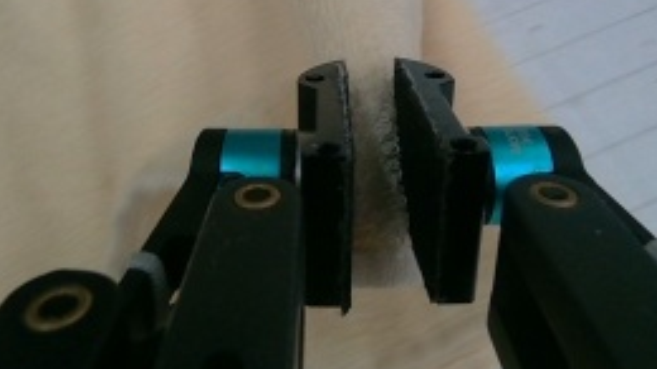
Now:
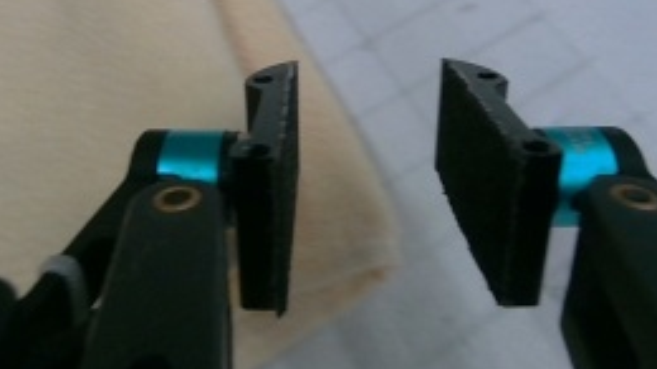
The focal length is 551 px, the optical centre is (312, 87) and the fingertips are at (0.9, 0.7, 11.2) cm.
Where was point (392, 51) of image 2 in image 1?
[597, 110]
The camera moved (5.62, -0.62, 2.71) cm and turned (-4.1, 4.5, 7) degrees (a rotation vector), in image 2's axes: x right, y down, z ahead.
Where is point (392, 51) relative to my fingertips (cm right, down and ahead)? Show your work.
Match in image 1: (597, 110)
Lens distortion: small
Corrected for the turn = (597, 110) rotated by (4.1, -4.5, -7) degrees = (543, 39)
Disparity in x = 543 - 392 = 151 px
Pixels from centre = 543 - 312 = 231 px
Depth = (focal length × move right - pixels from centre × move ahead) / disparity = (551 × 5.62 - 231 × 2.71) / 151 = (3096.62 - 626.01) / 151 = 2470.61 / 151 = 16.4 cm
Right of the camera = (x - centre x) × depth / focal length = (392 - 312) × 16.4 / 551 = 2.4 cm
Down from the camera = (y - centre y) × depth / focal length = (51 - 87) × 16.4 / 551 = -1.1 cm
From the fingertips = (right, down, depth) - fingertips = (2.4, -1.1, 16.4) - (0.9, 0.7, 11.2) = (1.5, -1.8, 5.2) cm
Would the fingertips close on that exact spot? no
